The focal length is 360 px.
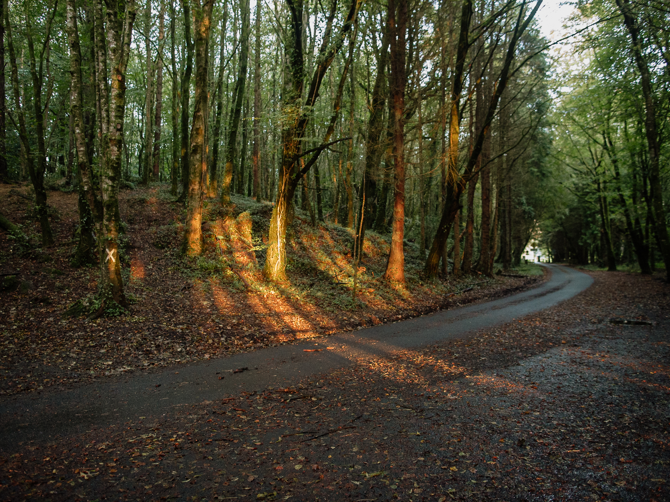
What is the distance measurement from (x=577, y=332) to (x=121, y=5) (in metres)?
15.2

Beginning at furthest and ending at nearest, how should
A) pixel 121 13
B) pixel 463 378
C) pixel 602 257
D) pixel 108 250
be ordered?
pixel 602 257 > pixel 121 13 > pixel 108 250 > pixel 463 378

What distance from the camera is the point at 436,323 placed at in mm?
9398

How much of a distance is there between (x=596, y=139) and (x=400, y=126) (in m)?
21.7

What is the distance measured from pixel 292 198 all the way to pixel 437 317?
6.64 m

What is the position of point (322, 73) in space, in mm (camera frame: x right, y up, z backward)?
(-411, 5959, -12063)

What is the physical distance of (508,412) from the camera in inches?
164

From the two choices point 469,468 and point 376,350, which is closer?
point 469,468

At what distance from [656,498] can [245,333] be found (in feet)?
22.5

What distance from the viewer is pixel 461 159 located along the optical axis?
20.9 meters

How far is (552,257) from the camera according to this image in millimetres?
64364

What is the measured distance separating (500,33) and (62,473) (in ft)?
60.2

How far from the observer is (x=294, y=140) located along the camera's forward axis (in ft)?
38.3

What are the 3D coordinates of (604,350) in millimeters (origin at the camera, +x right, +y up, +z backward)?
(4970, -1830, -6651)

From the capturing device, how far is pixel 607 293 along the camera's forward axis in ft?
46.5

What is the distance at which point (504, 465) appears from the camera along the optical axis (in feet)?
10.2

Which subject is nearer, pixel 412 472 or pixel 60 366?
pixel 412 472

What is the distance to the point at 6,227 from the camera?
11573 millimetres

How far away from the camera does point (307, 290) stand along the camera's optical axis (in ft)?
38.7

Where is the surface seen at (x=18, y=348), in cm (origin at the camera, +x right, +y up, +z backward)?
(-561, -172, -639)

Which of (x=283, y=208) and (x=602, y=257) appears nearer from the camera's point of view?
(x=283, y=208)

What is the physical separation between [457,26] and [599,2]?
542cm

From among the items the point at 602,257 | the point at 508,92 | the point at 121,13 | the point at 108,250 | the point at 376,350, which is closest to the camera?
the point at 376,350
